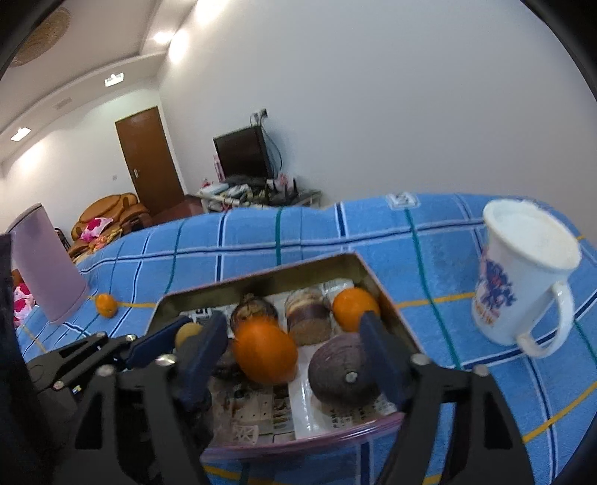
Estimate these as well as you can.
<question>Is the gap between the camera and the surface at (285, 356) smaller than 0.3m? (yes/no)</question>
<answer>Yes.</answer>
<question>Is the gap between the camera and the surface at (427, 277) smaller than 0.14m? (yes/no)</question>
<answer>No.</answer>
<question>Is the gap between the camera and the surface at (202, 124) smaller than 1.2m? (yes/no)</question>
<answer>No.</answer>
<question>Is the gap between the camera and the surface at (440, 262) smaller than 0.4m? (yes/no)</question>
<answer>Yes.</answer>
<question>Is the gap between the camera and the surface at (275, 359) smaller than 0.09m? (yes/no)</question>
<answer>No.</answer>
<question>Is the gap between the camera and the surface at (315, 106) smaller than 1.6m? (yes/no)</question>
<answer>Yes.</answer>
